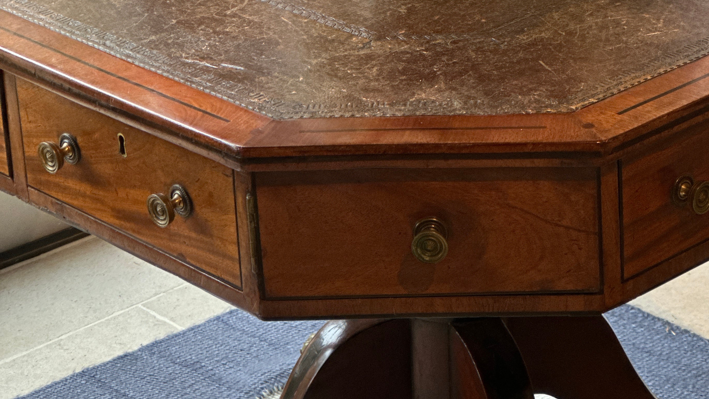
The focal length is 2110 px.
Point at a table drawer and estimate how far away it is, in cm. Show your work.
Position in the image: (388, 214)
Edge pixels: (263, 236), (598, 227)
Apparent size = √((598 − 263)² + (236 − 227)²) = 335 px
Actual size ≈ 30.4 cm
Distance = focal length × actual size / apparent size = 2110 × 30.4 / 335 = 191.5 cm
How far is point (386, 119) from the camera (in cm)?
189.6
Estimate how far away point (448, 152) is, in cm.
186.4
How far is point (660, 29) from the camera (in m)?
2.039
